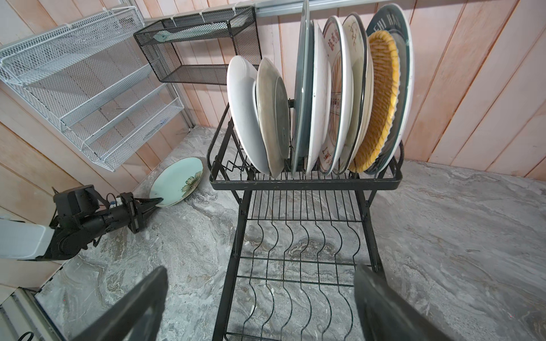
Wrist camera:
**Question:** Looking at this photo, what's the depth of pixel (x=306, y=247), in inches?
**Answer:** Approx. 17.4 in

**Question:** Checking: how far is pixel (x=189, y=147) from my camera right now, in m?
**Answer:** Approx. 0.797 m

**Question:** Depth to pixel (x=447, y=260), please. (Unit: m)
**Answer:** Approx. 0.375 m

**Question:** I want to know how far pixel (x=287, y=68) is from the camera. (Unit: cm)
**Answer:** Approx. 55.6 cm

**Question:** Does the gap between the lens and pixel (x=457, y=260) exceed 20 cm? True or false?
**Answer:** True

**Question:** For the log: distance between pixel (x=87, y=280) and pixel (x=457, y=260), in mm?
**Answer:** Approx. 858 mm

